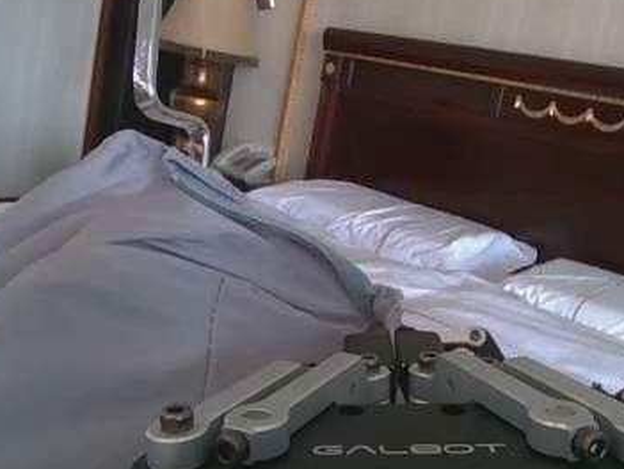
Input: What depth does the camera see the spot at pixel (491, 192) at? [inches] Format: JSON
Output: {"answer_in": 83.0}
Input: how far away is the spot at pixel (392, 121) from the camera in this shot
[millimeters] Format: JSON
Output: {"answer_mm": 2354}
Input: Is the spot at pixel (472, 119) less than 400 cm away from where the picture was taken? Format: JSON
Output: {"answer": true}
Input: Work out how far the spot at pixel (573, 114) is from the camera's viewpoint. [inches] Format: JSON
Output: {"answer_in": 75.0}
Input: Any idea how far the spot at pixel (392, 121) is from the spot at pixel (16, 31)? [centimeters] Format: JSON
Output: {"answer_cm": 219.2}
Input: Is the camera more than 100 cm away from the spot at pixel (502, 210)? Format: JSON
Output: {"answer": true}
